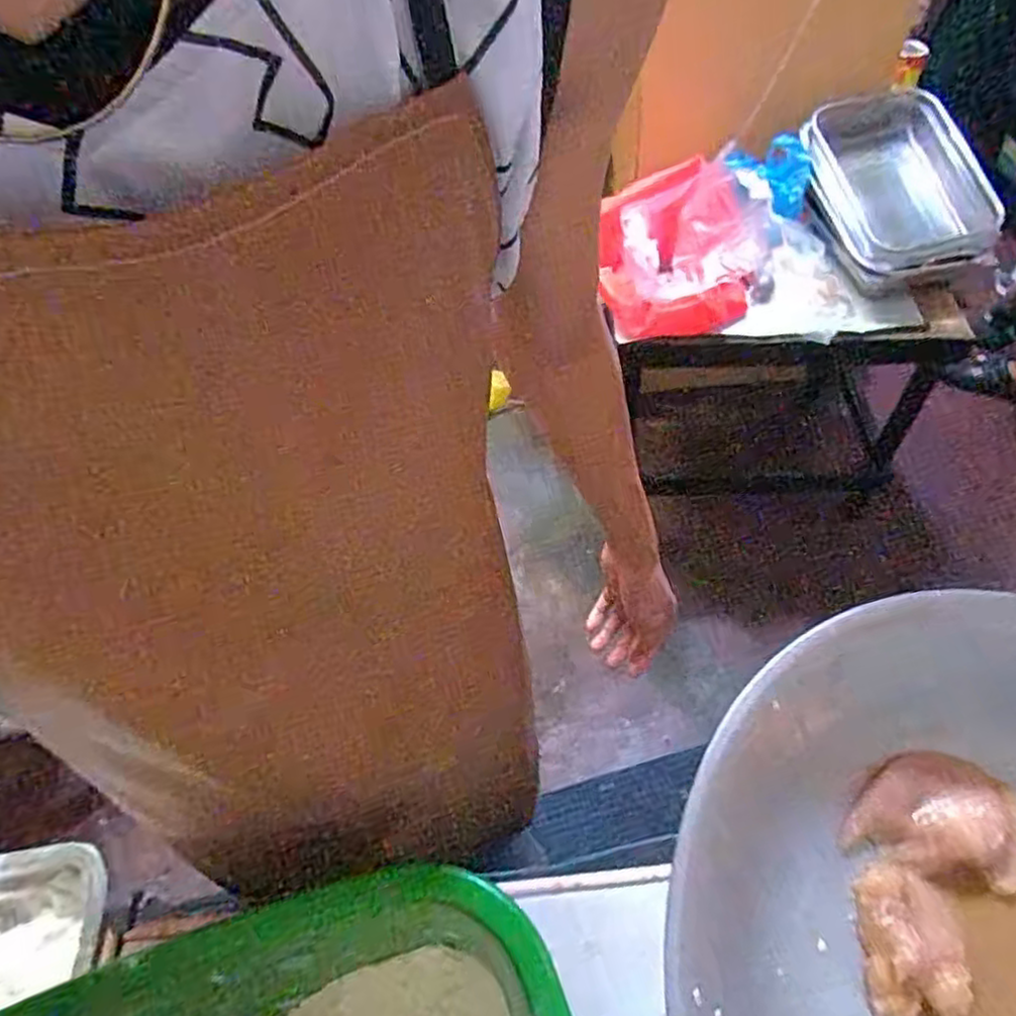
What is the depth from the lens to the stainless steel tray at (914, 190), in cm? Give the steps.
Edge pixels: (861, 94), (935, 278)
Real span across the view ≈ 35.5 cm
Span in the image = sqrt((935 - 861)^2 + (278 - 94)^2) = 198 px
Focal length ≈ 700 px
Distance from the camera = focal length * real span / span in the image = 700 * 35.5 / 198 = 125.5 cm
